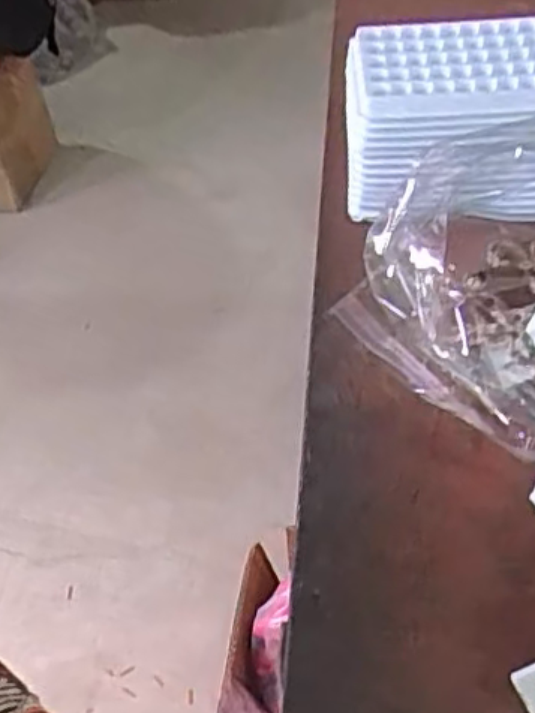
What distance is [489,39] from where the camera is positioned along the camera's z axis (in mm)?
529

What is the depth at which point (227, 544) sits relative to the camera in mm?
1195

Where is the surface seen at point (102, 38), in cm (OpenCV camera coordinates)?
(-41.9, -79.9, 238.3)

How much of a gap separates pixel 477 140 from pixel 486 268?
0.232 ft

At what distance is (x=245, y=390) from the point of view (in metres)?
1.503

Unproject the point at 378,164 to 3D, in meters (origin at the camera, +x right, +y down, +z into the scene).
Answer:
(0.063, -0.106, 0.502)

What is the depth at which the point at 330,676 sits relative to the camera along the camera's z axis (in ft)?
1.035

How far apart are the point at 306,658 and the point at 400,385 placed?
0.143 m

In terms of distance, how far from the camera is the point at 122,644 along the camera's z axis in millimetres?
1129

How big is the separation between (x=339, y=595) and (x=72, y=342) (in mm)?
1279

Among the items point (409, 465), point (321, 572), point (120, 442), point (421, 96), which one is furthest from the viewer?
point (120, 442)

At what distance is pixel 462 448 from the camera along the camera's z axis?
0.385 meters

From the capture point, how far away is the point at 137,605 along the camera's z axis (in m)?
1.179

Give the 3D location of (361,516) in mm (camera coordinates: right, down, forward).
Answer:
(42, 71, 370)

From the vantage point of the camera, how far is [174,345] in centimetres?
158.2

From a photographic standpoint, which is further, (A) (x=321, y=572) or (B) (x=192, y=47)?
(B) (x=192, y=47)

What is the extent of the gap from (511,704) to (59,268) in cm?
154.4

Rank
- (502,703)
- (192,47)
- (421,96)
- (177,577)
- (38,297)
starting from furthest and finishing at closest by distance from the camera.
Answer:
(192,47) → (38,297) → (177,577) → (421,96) → (502,703)

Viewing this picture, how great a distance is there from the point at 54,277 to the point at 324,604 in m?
1.460

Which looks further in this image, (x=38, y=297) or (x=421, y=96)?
(x=38, y=297)

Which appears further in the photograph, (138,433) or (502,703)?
(138,433)

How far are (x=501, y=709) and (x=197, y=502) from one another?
1015 mm

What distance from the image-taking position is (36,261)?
69.23 inches
